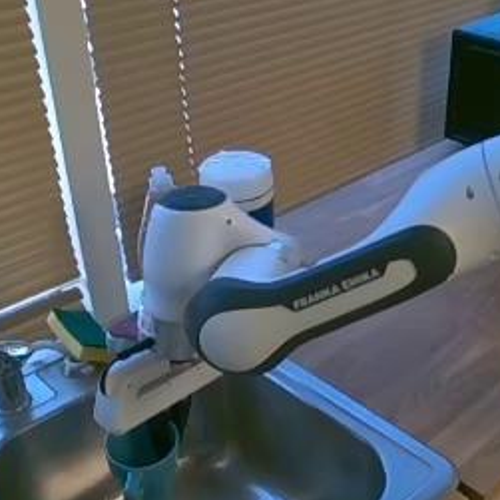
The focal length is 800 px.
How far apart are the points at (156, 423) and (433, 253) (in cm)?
42.1
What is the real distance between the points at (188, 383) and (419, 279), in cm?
34.3
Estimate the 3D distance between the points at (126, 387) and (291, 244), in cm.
22.7
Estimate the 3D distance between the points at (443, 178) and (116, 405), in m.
0.41
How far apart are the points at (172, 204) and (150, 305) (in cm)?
11.6
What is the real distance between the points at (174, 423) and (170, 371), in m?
0.09
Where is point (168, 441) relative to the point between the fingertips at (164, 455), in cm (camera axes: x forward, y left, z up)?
-2.5, -0.9, 2.3
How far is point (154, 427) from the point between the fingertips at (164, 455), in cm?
5.4
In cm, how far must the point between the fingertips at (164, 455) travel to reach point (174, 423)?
5.6
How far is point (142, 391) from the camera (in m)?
0.86
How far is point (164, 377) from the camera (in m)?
0.88
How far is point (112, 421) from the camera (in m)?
0.84
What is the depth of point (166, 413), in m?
0.92
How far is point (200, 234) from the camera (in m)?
0.79
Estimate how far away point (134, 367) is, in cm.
83.7
